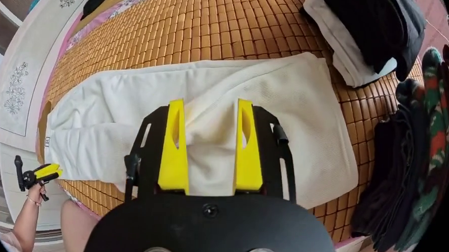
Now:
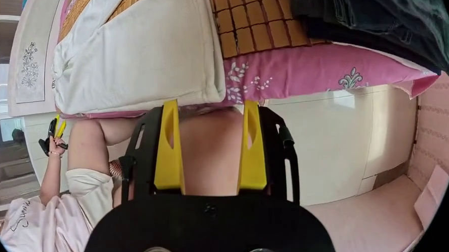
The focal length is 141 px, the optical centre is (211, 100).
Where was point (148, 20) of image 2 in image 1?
hidden
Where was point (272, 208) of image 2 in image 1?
on the gripper
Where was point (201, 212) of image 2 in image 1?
on the gripper
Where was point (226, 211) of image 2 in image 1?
on the gripper
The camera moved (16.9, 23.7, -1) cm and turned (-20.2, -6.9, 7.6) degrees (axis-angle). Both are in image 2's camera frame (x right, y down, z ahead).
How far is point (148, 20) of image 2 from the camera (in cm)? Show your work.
Match in image 1: hidden, so can't triangulate
Estimated depth ≈ 21.8 cm
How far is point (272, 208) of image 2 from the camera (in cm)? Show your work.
Match in image 1: it moves with the camera, so can't triangulate
Estimated depth ≈ 4.3 cm
